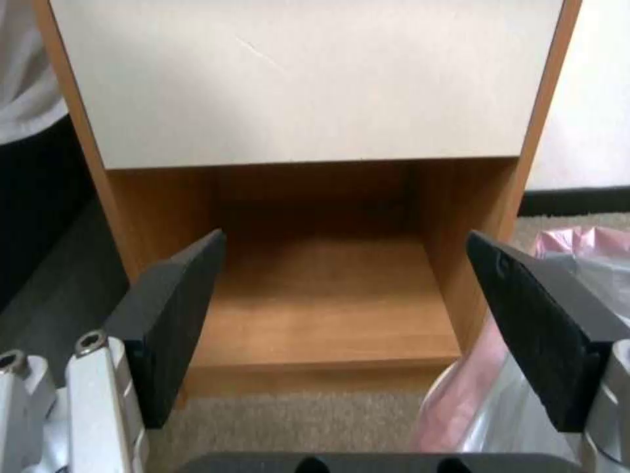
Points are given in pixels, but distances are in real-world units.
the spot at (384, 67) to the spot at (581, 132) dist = 60.3 centimetres.
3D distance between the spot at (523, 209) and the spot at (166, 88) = 72.8 centimetres.
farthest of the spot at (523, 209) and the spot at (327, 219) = The spot at (523, 209).
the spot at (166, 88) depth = 23.8 centimetres.
